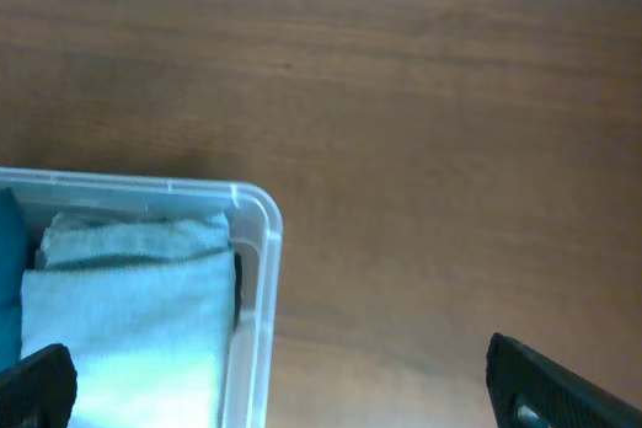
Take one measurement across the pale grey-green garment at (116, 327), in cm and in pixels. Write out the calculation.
Real size ≈ 13.9 cm
Endpoints: (22, 327), (232, 329)
Apparent size = √((232 - 22)² + (329 - 327)²) = 210 px
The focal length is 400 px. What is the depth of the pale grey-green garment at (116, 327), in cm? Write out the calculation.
Depth = focal length × real size / apparent size = 400 × 13.9 / 210 = 26.5 cm
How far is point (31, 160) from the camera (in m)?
0.420
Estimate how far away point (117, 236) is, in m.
0.268
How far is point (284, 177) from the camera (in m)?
0.404
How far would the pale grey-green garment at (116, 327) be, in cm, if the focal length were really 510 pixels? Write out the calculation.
Depth = focal length × real size / apparent size = 510 × 13.9 / 210 = 33.8 cm
